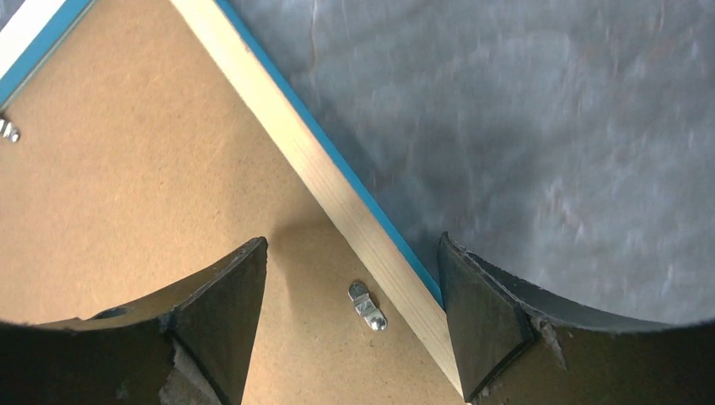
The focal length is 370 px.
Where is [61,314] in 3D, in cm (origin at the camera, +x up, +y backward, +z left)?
(-6.0, -19.5, 15.9)

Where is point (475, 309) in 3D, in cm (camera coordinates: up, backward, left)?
(-2.9, -9.9, -3.3)

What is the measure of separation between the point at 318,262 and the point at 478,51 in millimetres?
111

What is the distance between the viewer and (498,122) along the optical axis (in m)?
0.145

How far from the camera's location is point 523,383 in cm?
7.2

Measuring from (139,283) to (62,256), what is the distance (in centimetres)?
4.8

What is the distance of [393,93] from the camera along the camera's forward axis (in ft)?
0.499

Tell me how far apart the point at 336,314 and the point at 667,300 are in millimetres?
131

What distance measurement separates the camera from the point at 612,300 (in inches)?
5.59

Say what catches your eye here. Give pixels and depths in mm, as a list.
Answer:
- clip (368,306): 158 mm

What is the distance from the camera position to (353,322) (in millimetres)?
163

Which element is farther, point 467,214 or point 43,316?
point 43,316

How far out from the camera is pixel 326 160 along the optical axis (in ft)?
0.493

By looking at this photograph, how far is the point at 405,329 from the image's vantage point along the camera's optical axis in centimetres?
15.8

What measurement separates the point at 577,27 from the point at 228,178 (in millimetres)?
156

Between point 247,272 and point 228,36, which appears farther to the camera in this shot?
point 228,36

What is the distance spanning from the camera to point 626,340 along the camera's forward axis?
45 millimetres

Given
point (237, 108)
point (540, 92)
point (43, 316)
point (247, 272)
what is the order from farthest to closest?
point (43, 316), point (237, 108), point (540, 92), point (247, 272)
